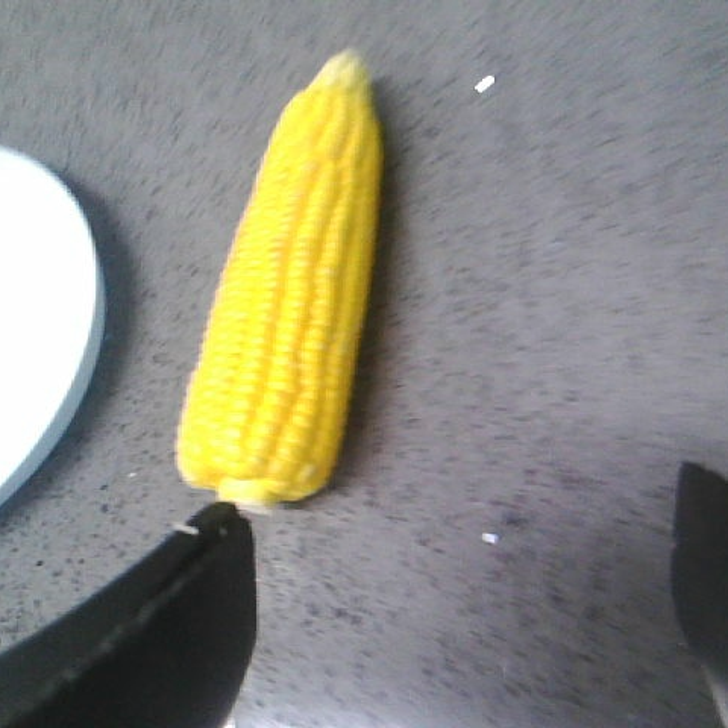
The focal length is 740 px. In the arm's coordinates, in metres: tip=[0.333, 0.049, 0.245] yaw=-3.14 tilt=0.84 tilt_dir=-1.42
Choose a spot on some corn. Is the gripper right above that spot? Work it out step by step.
Corn: pixel (264, 416)
Going straight down, the gripper lands at: (541, 639)
Error right in the picture ≈ -0.075 m
Error up in the picture ≈ 0.060 m
Picture right, in the arm's axes = (cos(yaw), sin(yaw)) = (cos(-3.14), sin(-3.14)) = (-1.000, -0.002)
Picture up, in the arm's axes = (-sin(yaw), cos(yaw)) = (0.002, -1.000)
Move = error right * picture right + error up * picture up = -0.075 * (-1.000, -0.002) + 0.060 * (0.002, -1.000) = (0.075, -0.060) m
New position = tip + move = (0.333, 0.049) + (0.075, -0.060) = (0.408, -0.011) m
Distance to move = sqrt(0.075^2 + (-0.060)^2) = 0.096 m
Lined up (within 0.02 m)? 0.096 >= 0.02, so no
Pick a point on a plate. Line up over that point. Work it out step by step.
Plate: pixel (38, 296)
Going straight down, the gripper lands at: (541, 639)
Error right in the picture ≈ -0.191 m
Error up in the picture ≈ 0.133 m
Picture right, in the arm's axes = (cos(yaw), sin(yaw)) = (cos(-3.14), sin(-3.14)) = (-1.000, -0.002)
Picture up, in the arm's axes = (-sin(yaw), cos(yaw)) = (0.002, -1.000)
Move = error right * picture right + error up * picture up = -0.191 * (-1.000, -0.002) + 0.133 * (0.002, -1.000) = (0.191, -0.133) m
New position = tip + move = (0.333, 0.049) + (0.191, -0.133) = (0.524, -0.084) m
Distance to move = sqrt(0.191^2 + (-0.133)^2) = 0.233 m
Already lined up (within 0.02 m)? 0.233 >= 0.02, so no
